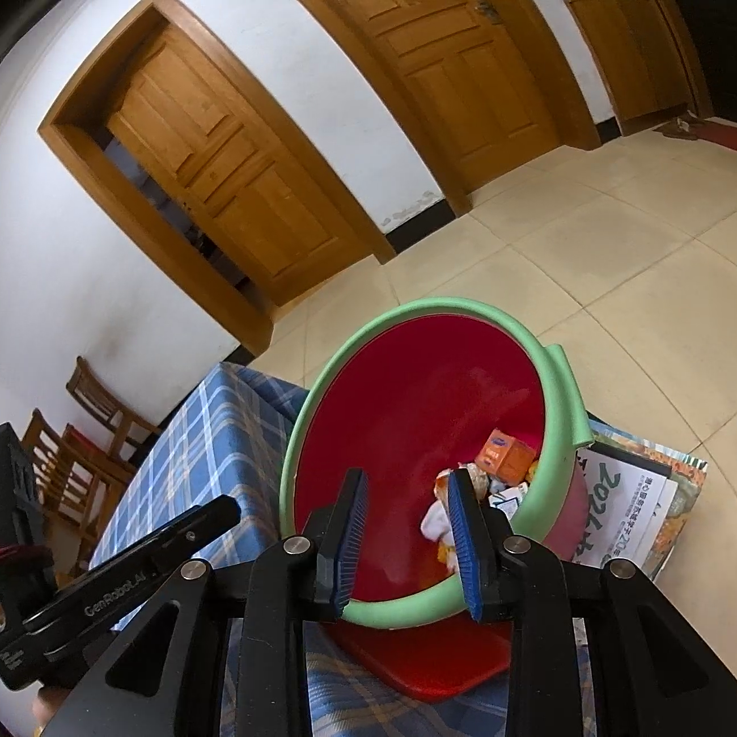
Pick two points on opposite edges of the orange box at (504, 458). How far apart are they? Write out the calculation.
True span ≈ 5.1 cm
Endpoints: (495, 476), (516, 438)
Span in the image = √((516 − 495)² + (476 − 438)²) = 43 px
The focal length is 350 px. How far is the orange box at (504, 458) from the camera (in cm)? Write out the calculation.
Depth = focal length × true span ÷ span in the image = 350 × 5.1 ÷ 43 = 41.5 cm
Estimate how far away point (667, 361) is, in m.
0.652
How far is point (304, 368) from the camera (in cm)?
151.4
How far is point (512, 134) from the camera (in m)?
1.517
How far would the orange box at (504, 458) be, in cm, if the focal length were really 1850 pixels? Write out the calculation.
Depth = focal length × true span ÷ span in the image = 1850 × 5.1 ÷ 43 = 219.4 cm
